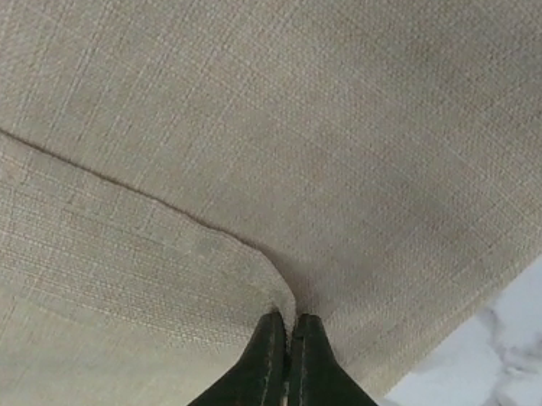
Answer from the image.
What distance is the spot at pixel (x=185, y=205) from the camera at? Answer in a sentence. From the viewpoint of this photo, the spot at pixel (x=185, y=205) is 13.8 cm away.
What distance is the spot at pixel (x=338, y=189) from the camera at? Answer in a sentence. From the viewpoint of this photo, the spot at pixel (x=338, y=189) is 13.4 cm away.
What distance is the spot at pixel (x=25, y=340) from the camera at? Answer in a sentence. From the viewpoint of this photo, the spot at pixel (x=25, y=340) is 16.5 cm away.
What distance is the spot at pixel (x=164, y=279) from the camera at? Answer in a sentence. From the viewpoint of this photo, the spot at pixel (x=164, y=279) is 14.9 cm away.
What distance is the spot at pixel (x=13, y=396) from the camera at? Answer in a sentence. From the viewpoint of this photo, the spot at pixel (x=13, y=396) is 18.1 cm away.
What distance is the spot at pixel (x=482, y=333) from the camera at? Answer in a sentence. From the viewpoint of this photo, the spot at pixel (x=482, y=333) is 15.7 cm away.
